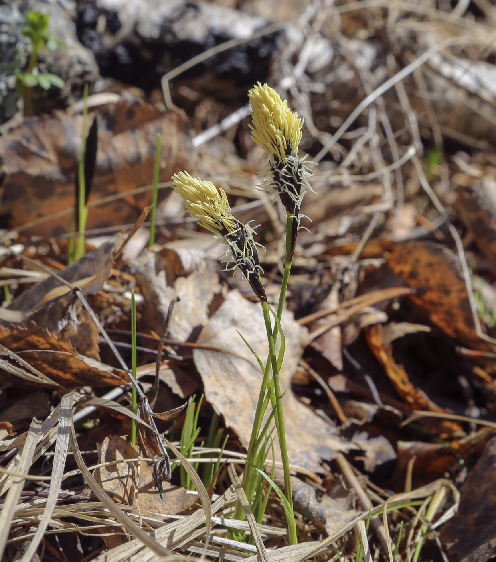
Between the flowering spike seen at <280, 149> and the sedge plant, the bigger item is the sedge plant.
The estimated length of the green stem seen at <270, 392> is 6.7cm.
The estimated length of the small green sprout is 3.4cm.
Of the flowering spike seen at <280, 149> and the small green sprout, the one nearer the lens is the flowering spike.
